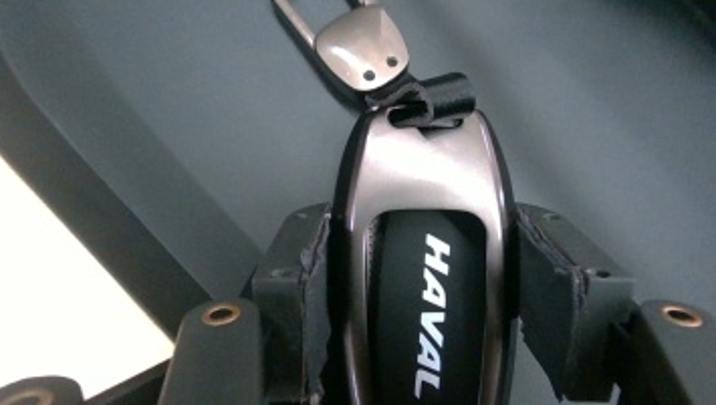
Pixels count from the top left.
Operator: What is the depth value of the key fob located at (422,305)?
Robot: 8.5 cm
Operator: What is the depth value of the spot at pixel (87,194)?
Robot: 11.6 cm
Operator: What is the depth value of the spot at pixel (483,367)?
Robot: 8.3 cm
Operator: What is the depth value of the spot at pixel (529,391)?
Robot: 11.1 cm
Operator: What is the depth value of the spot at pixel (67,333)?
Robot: 11.3 cm
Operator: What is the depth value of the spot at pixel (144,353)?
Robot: 11.2 cm
